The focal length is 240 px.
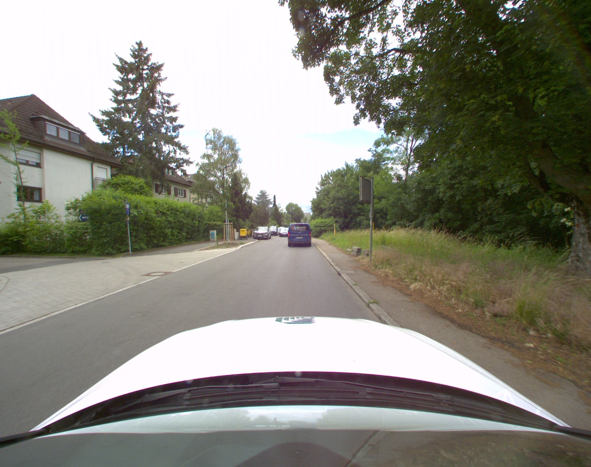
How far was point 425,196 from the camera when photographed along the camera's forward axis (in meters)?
23.4

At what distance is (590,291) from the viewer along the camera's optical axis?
14.2 ft

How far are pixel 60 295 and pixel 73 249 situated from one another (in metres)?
10.2

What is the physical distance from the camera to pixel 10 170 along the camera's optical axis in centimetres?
1670

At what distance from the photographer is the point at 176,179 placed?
37.4m

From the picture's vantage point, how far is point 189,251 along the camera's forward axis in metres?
15.4

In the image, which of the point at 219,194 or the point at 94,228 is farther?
the point at 219,194

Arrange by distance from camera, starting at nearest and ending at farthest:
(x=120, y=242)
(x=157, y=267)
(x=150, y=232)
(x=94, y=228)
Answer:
(x=157, y=267), (x=94, y=228), (x=120, y=242), (x=150, y=232)

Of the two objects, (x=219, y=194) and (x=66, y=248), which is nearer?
(x=66, y=248)

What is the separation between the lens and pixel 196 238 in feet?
78.8

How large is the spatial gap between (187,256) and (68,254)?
6862 mm

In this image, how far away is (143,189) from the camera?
65.2 ft

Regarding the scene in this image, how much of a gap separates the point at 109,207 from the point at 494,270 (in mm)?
16561

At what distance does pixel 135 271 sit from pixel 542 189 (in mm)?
12725

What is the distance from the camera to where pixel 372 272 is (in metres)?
7.64

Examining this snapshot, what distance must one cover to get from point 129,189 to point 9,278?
533 inches

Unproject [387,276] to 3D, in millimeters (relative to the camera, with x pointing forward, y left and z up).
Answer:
(6839, -2584, -1197)

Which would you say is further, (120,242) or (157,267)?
(120,242)

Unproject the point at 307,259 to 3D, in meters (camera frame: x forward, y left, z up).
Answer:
(11.55, -0.59, -1.20)

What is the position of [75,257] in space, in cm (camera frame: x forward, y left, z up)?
(1289, 1196, -126)

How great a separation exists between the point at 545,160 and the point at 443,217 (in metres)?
13.7

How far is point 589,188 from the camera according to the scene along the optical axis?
5.15 metres

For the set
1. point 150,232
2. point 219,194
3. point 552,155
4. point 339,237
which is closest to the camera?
point 552,155
